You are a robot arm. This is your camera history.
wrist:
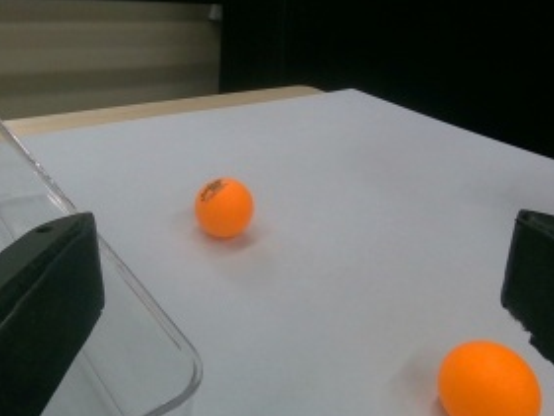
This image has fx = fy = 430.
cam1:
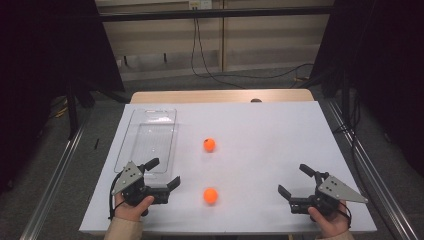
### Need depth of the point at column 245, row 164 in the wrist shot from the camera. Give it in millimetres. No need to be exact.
405 millimetres

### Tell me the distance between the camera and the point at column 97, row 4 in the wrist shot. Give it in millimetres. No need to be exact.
1420 millimetres

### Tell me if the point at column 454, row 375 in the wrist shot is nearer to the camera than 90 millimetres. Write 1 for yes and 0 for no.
0

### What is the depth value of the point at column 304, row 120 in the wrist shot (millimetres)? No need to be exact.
539 millimetres

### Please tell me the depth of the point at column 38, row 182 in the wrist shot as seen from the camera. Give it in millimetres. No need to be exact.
181 millimetres

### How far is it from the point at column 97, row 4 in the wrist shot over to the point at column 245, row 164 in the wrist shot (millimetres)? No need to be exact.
1341 millimetres

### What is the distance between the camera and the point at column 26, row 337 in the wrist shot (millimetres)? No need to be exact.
62 millimetres

